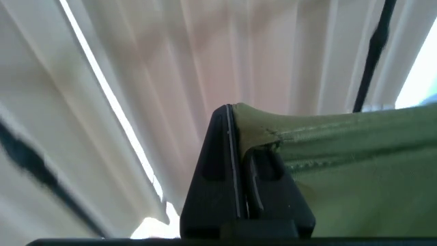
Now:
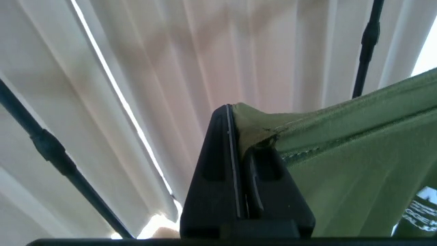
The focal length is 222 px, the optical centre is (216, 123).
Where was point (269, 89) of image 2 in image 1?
[267, 91]
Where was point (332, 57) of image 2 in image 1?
[331, 58]
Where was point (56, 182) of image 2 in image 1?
[37, 187]
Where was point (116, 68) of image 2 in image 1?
[105, 65]
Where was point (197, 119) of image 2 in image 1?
[192, 121]
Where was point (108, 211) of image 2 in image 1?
[95, 224]
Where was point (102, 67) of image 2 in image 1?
[89, 64]
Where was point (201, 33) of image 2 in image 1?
[198, 30]
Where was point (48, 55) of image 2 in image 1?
[27, 48]
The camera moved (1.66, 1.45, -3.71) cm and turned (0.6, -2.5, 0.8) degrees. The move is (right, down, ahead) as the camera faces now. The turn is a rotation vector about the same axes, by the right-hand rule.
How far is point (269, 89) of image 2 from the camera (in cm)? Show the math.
Same point in image 1: (267, 91)
Lens distortion: small
Without the rotation = (267, 91) rotated by (-0.6, 2.5, -0.8) degrees = (277, 92)
Shift in x = 277 - 269 = 8 px, too small to triangulate
Depth by eye ~ 78.8 cm
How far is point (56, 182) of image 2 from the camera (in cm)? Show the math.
Same point in image 1: (37, 187)
Lens distortion: small
Without the rotation = (37, 187) rotated by (-0.6, 2.5, -0.8) degrees = (53, 190)
Shift in y = 190 - 182 = 8 px, too small to triangulate
Depth by eye ~ 68.1 cm
